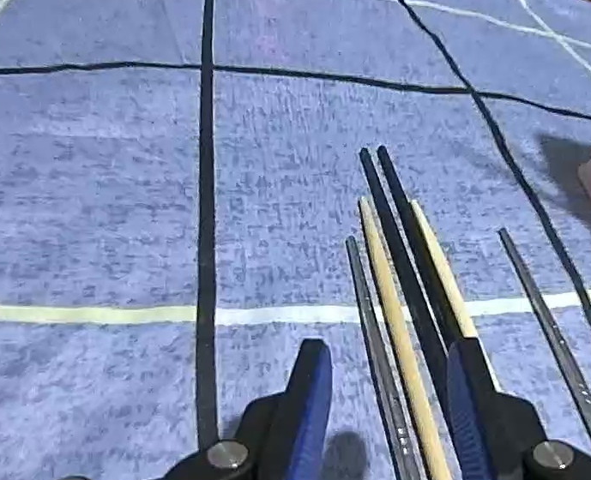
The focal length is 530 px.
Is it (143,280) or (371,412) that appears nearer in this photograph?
(371,412)

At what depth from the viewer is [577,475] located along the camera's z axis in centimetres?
6.7

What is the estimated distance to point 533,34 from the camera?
0.427 m

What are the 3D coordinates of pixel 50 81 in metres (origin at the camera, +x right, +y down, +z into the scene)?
(-0.137, -0.083, 0.258)

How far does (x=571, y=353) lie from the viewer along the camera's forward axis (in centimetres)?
18.9

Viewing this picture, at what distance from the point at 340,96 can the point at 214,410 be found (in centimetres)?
19.1

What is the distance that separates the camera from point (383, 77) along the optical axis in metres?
0.306

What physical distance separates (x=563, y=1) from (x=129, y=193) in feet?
1.817

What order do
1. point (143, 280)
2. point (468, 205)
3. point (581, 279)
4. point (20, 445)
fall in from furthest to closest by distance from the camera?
point (468, 205) → point (581, 279) → point (143, 280) → point (20, 445)

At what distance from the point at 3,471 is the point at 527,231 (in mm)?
238

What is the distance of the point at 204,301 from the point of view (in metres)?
0.187

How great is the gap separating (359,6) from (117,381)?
33.6 cm

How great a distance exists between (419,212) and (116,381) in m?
0.146

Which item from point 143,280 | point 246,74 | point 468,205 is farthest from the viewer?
point 246,74

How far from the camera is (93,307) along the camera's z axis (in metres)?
0.176

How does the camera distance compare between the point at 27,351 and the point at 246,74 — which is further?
the point at 246,74

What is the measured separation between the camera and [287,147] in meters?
0.252

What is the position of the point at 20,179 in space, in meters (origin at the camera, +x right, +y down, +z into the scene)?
(-0.122, -0.024, 0.208)

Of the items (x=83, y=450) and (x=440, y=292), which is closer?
(x=83, y=450)

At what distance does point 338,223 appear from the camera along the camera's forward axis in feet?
0.727

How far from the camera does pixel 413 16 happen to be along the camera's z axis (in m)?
0.391

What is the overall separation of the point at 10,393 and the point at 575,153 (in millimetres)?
319

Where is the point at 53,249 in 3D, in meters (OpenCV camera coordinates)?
(-0.094, 0.004, 0.189)
